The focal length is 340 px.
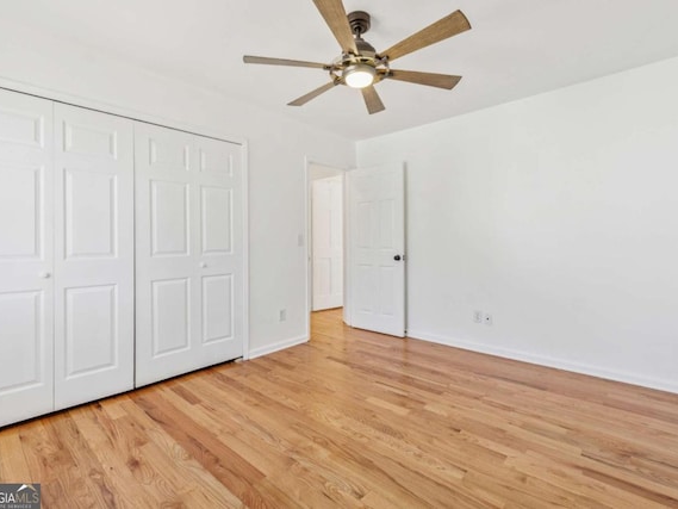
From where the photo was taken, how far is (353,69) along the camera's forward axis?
1.90 metres

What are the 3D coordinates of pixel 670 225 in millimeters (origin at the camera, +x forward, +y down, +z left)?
(2473, -214, -2480)

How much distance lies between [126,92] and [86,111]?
1.06ft

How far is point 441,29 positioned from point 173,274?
8.28ft

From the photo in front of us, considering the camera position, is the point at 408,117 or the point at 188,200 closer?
the point at 188,200

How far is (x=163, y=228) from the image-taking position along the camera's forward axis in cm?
273

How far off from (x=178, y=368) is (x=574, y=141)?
3873 mm

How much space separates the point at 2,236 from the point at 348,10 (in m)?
2.42

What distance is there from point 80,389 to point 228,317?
1.14 metres

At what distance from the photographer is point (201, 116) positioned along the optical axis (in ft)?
9.62

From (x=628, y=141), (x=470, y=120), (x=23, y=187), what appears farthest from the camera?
(x=470, y=120)

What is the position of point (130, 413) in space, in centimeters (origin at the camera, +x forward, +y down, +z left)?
(227, 105, 138)

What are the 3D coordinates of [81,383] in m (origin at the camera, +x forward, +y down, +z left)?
(2.35, 0.88, 1.76)

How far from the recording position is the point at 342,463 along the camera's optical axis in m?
1.74

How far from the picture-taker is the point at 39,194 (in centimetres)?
218

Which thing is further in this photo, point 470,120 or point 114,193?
point 470,120

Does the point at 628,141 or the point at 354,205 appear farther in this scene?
the point at 354,205

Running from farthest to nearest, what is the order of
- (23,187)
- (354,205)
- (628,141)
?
(354,205) → (628,141) → (23,187)

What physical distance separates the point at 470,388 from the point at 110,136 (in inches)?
128

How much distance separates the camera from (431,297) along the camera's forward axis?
3.81 meters

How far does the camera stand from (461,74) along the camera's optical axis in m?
2.63

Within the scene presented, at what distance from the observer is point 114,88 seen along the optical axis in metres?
2.46

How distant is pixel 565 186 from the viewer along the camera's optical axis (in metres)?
2.92
